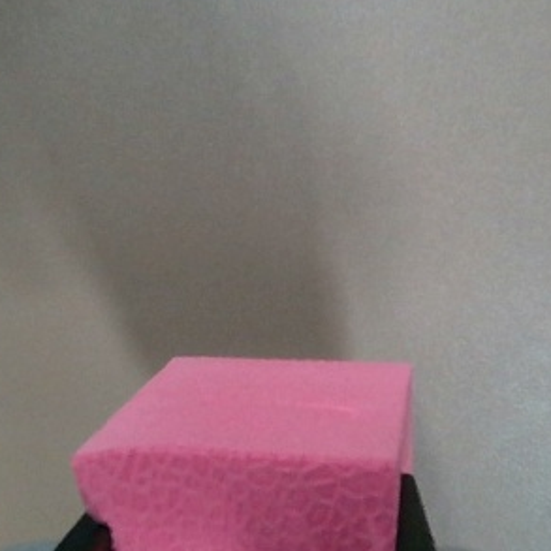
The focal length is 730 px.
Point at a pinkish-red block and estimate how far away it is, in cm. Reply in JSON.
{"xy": [241, 480], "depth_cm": 12.3}
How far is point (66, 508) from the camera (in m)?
0.259
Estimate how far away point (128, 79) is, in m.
0.234
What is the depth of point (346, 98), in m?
0.228
